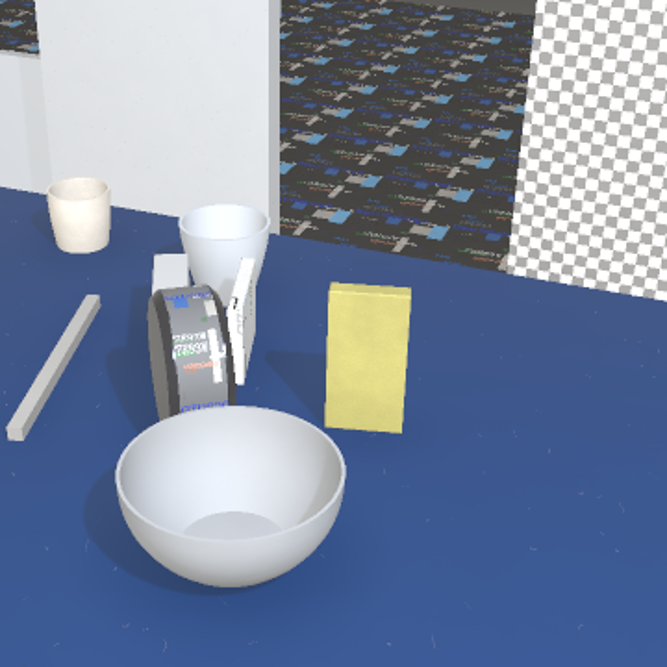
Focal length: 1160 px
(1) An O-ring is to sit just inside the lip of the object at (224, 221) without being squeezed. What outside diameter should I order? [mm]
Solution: 56 mm
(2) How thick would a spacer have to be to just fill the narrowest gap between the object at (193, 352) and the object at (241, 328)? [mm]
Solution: 12 mm
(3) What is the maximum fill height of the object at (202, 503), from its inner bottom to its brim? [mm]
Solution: 46 mm
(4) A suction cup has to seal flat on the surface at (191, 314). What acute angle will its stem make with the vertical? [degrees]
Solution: 20 degrees
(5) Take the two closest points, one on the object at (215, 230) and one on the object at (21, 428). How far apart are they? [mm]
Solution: 62 mm
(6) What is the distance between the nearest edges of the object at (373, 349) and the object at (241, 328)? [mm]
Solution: 59 mm
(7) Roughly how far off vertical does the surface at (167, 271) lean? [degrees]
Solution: 90 degrees
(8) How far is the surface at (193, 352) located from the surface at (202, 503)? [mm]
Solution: 76 mm
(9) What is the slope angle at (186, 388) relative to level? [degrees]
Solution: 75 degrees
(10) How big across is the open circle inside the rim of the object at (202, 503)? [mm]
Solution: 102 mm
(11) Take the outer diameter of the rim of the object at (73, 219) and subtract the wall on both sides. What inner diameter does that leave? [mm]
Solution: 42 mm
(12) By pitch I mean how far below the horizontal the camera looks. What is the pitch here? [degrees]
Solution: 29 degrees
